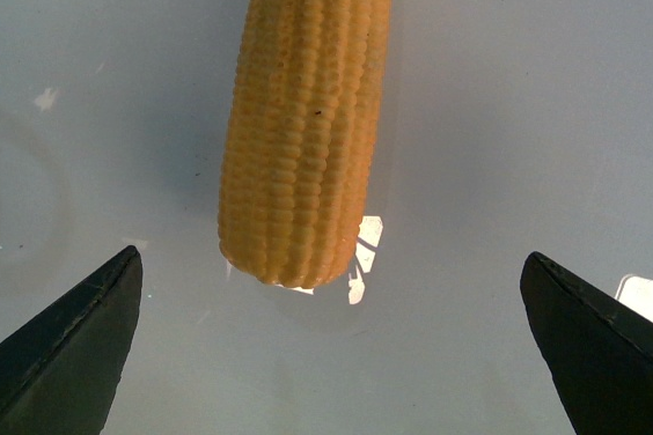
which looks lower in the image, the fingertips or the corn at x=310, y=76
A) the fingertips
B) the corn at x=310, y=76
A

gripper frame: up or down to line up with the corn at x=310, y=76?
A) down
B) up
B

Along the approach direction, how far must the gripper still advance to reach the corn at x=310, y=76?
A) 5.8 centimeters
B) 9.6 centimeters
A

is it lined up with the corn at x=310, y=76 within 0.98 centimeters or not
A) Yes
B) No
B

